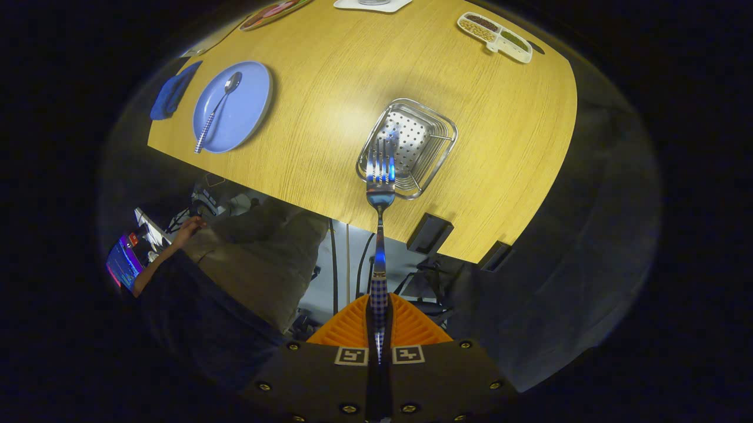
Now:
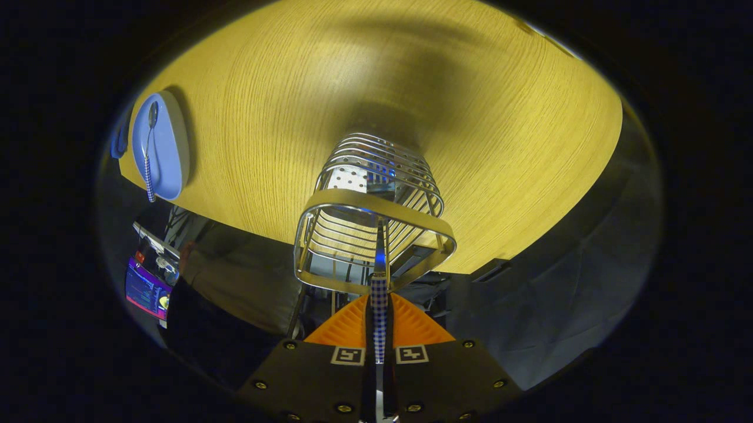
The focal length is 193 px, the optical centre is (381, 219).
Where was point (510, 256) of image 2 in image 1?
[511, 239]
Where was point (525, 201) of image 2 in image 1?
[508, 175]
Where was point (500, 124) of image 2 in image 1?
[476, 116]
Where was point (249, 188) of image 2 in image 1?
[302, 152]
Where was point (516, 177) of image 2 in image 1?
[496, 152]
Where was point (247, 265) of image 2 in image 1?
[257, 252]
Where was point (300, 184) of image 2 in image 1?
[348, 150]
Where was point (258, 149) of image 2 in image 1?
[324, 121]
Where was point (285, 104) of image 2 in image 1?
[352, 95]
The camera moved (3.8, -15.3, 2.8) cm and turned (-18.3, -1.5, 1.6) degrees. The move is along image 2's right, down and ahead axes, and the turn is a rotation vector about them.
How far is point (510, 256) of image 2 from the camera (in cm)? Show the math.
In image 1: (511, 239)
Lens distortion: too large to triangulate
Depth ≈ 31.6 cm
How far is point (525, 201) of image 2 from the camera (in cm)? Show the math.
In image 1: (508, 175)
Lens distortion: too large to triangulate
Depth ≈ 20.4 cm
